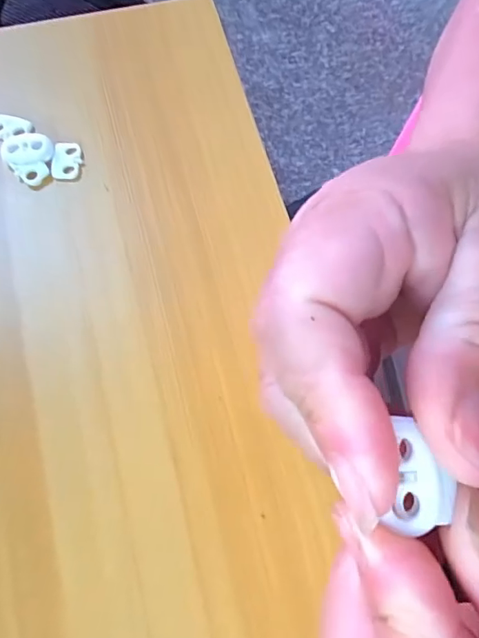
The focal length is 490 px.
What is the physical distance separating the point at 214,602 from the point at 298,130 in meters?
0.859

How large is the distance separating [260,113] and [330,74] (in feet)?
0.558

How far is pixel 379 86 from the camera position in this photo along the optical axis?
0.929 m

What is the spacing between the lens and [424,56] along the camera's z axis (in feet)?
3.131

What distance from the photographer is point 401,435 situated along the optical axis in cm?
9.6

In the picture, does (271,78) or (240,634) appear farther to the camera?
(271,78)

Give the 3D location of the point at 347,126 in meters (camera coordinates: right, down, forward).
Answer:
(0.199, -0.357, 0.894)

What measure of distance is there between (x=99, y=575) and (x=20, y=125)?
0.195 meters

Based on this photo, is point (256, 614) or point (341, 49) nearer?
point (256, 614)

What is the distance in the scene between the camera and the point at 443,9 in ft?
3.251

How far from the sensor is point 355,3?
0.998 m

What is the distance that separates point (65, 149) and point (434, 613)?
219 millimetres

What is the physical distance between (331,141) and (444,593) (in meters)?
0.891

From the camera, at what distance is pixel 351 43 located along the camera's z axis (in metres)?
0.966

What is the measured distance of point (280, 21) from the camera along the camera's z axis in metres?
0.986

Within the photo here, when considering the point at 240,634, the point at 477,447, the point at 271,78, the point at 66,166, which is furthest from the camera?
the point at 271,78

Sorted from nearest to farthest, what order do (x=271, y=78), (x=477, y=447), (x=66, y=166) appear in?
1. (x=477, y=447)
2. (x=66, y=166)
3. (x=271, y=78)

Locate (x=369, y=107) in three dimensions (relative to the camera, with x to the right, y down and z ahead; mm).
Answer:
(247, -401, 914)

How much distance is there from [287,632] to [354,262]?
0.440 feet

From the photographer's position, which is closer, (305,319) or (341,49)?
(305,319)

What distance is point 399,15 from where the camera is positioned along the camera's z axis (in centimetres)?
98.9

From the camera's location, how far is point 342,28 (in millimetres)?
973

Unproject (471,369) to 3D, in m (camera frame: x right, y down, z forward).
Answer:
(0.045, 0.010, 0.095)
